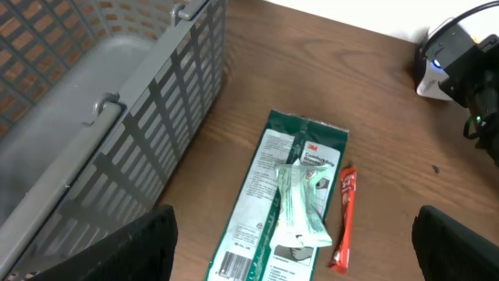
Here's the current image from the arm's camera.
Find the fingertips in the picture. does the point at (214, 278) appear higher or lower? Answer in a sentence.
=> The point at (214, 278) is lower in the picture.
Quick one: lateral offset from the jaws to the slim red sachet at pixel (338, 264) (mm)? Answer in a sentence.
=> For the fingers to line up with the slim red sachet at pixel (338, 264), the hand should shift 63 mm to the right.
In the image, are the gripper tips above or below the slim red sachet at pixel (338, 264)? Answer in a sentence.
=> The gripper tips appear above the slim red sachet at pixel (338, 264) in the image.
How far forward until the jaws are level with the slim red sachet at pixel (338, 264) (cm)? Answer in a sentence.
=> Looking down the gripper's axis, the fingertips are behind the slim red sachet at pixel (338, 264) by 20.0 cm.
